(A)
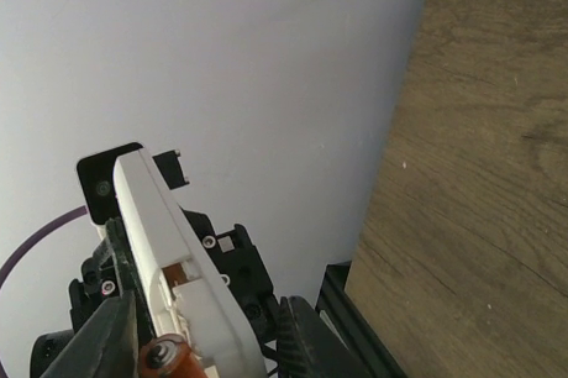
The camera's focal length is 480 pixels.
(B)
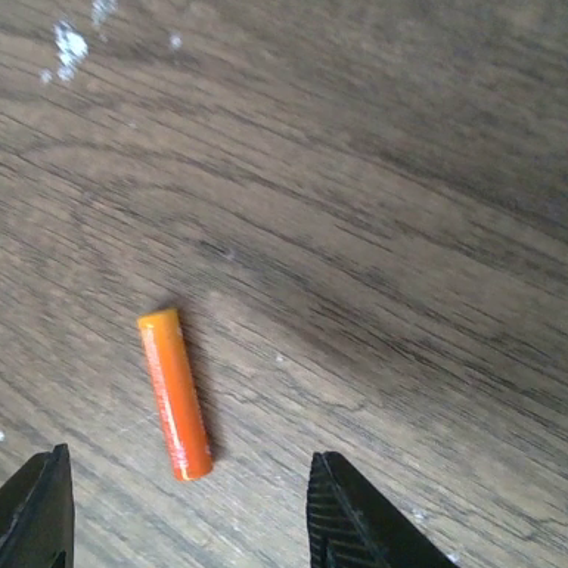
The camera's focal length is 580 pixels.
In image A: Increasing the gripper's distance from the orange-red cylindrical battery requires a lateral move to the right.
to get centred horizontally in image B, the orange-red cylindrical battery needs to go right.
